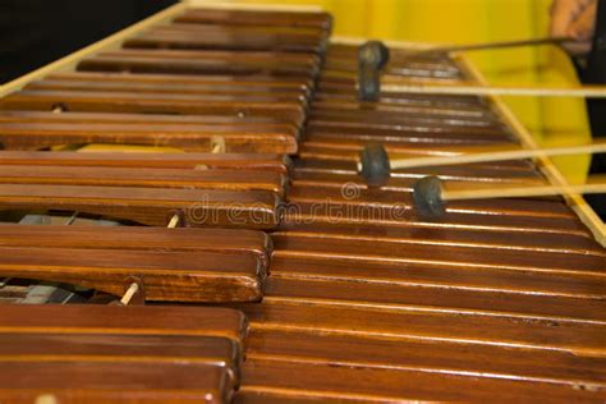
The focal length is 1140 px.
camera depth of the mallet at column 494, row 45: 1.30 m
